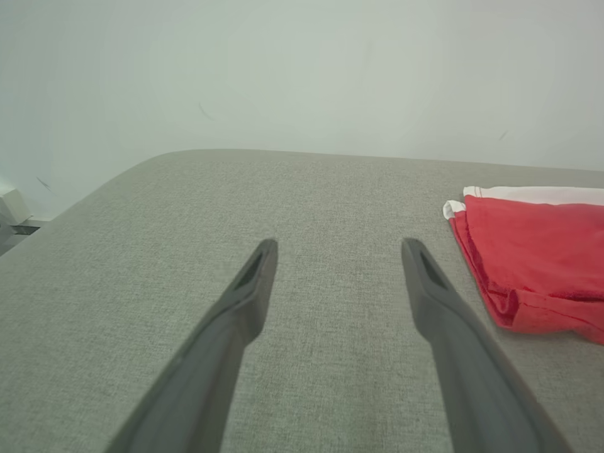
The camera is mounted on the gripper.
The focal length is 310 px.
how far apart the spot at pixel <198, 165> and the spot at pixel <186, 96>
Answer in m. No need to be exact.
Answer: 0.27 m
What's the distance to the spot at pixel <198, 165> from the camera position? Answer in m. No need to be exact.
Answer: 0.45 m
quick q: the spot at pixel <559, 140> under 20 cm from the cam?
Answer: no
